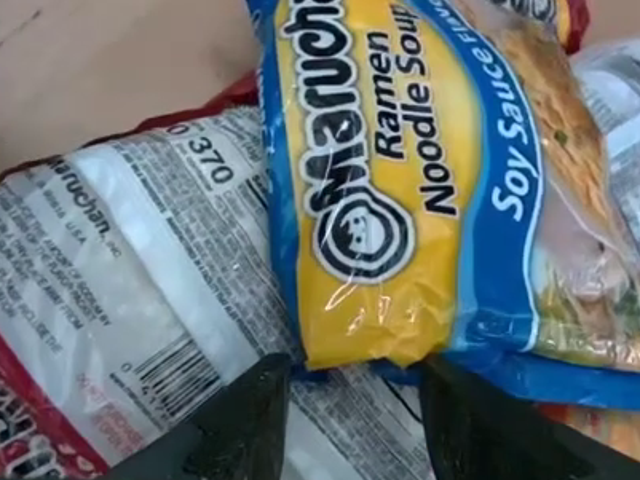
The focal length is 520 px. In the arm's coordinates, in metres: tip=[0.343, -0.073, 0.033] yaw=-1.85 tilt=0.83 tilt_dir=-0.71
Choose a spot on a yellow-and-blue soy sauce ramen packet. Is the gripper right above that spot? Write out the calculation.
Yellow-and-blue soy sauce ramen packet: at (452, 244)
Spot straight below the gripper: (350, 373)
Gap right in the picture ≈ 0.020 m
Gap up in the picture ≈ 0.029 m
Picture right, in the arm's axes = (cos(yaw), sin(yaw)) = (cos(-1.85), sin(-1.85)) = (-0.276, -0.961)
Picture up, in the arm's axes = (-sin(yaw), cos(yaw)) = (0.961, -0.276)
Move = gap right × picture right + gap up × picture up = 0.020 × (-0.276, -0.961) + 0.029 × (0.961, -0.276) = (0.022, -0.027) m
Goal = tip + move = (0.343, -0.073) + (0.022, -0.027) = (0.365, -0.100) m
Distance to move = √(0.022² + (-0.027)²) = 0.035 m
Lined up (within 0.02 m)? 0.035 ≥ 0.02, so no
